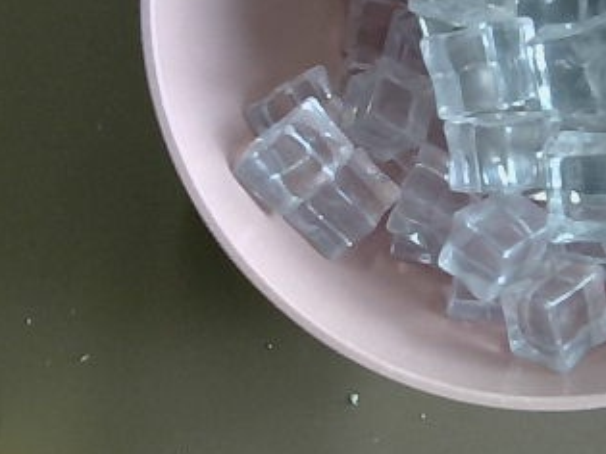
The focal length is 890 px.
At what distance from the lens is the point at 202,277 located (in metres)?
0.331

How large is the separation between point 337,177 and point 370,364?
5.8 centimetres

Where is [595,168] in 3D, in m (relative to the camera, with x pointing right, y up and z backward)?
(0.074, 0.015, -0.220)

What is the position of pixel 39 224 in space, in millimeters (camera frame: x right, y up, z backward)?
(-95, 1, -339)

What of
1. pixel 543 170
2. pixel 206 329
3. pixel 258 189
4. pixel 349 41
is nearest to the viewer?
pixel 543 170

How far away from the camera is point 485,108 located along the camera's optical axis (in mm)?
226

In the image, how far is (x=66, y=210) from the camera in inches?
13.28

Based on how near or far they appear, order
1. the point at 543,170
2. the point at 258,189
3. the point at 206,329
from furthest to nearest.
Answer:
1. the point at 206,329
2. the point at 258,189
3. the point at 543,170

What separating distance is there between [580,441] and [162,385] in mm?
153

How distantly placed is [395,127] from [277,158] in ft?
0.117

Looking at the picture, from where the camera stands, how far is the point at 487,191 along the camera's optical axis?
234 millimetres

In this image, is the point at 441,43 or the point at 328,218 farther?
the point at 328,218

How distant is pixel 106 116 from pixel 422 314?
0.469ft

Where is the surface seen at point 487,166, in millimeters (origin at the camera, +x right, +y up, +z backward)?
(48, 16, -230)

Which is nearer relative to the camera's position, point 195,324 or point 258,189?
point 258,189

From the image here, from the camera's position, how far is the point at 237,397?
0.331m

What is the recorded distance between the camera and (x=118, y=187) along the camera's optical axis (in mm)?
334

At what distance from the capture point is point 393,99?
0.836 ft

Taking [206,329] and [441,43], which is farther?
[206,329]

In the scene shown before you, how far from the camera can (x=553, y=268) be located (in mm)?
234

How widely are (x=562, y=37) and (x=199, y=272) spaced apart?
0.166 metres

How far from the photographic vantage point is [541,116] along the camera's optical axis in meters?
0.223

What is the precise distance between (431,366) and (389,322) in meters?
0.025
